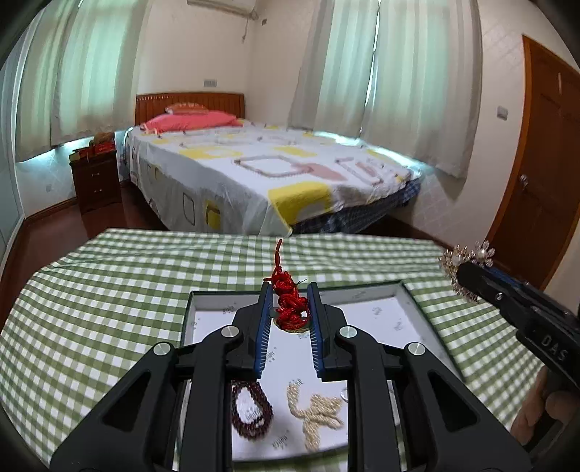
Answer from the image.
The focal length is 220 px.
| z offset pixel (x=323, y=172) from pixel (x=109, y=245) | 36 centimetres |
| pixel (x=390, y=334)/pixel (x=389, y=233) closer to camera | pixel (x=390, y=334) |
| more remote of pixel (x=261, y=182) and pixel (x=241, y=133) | pixel (x=241, y=133) |
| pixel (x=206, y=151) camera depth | 80 centimetres |
